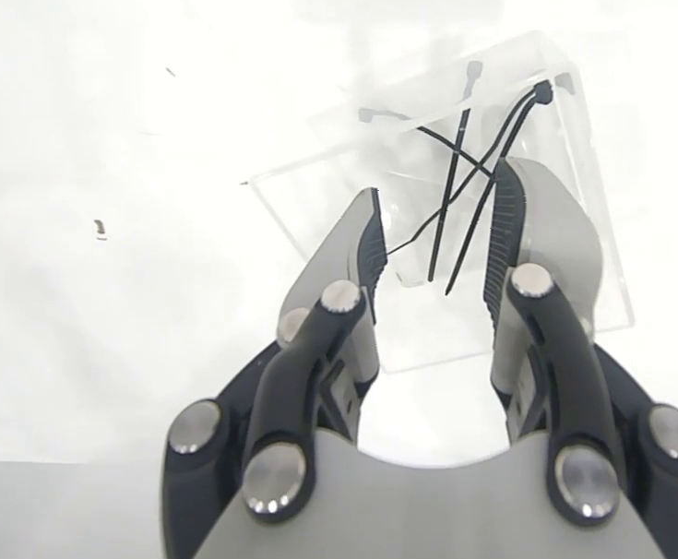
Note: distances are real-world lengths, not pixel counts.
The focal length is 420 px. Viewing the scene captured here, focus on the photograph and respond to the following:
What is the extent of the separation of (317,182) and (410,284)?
6.6cm

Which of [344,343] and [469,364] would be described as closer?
[344,343]

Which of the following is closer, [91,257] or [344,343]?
[344,343]

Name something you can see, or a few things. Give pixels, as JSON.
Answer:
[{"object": "clear box", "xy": [611, 291]}]

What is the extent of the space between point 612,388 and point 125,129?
0.184 metres

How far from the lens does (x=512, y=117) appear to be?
0.415ft

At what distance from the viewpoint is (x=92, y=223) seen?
0.704 feet

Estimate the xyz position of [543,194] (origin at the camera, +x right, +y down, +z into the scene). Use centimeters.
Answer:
(5.1, -2.1, 9.3)

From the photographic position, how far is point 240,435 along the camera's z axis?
0.278 ft

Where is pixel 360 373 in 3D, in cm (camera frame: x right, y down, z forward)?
(0.5, 1.8, 9.2)

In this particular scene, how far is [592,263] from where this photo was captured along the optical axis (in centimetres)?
8.3

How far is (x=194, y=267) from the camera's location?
0.222 m

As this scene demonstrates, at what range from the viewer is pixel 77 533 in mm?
2757

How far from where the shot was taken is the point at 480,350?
219mm

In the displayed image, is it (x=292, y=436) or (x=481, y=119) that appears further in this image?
(x=481, y=119)

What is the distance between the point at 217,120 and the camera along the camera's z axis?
0.160m

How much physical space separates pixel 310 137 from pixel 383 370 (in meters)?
0.143

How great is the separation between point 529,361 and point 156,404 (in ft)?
0.934
